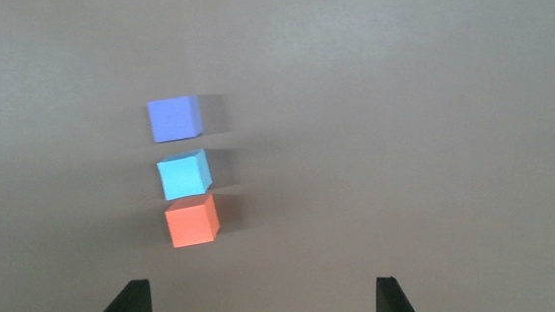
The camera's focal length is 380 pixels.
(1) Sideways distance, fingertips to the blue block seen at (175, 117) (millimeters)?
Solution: 150 mm left, roughly.
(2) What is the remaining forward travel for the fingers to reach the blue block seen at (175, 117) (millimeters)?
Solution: 400 mm.
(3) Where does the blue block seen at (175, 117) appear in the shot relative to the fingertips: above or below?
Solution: The blue block seen at (175, 117) appears above the fingertips in the shot.
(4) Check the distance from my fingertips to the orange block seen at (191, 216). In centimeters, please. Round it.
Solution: 44 cm.
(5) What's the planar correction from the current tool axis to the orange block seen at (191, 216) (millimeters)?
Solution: You'd move 134 mm left and 95 mm down.
